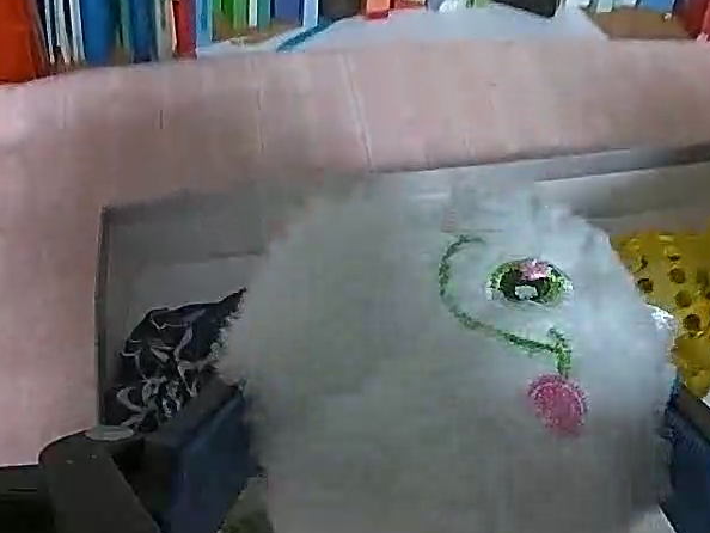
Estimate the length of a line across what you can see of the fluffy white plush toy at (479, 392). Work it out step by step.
Physical size ≈ 6.7 cm
Endpoints: (258, 459), (669, 335)
Size in the image = √((669 − 258)² + (459 − 335)²) = 429 px
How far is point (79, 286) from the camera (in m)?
0.30
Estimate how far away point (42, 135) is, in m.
0.36
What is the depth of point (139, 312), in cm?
29.5
